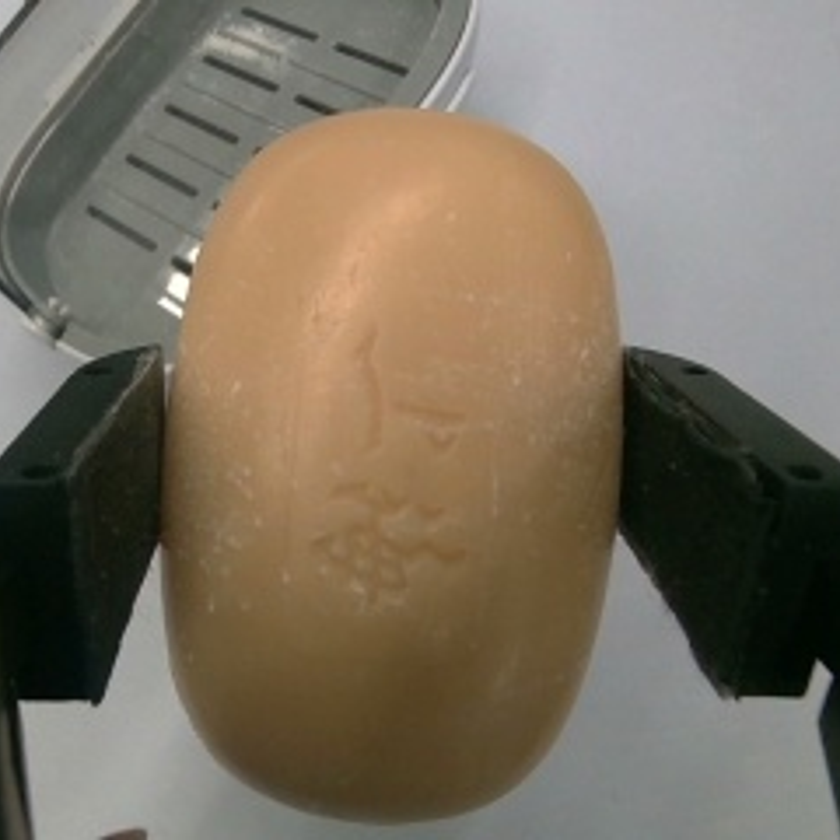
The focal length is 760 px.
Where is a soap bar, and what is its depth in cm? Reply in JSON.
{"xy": [393, 439], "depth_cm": 7.9}
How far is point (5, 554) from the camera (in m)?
0.072
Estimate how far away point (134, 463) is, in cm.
8.7
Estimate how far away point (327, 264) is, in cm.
8.3
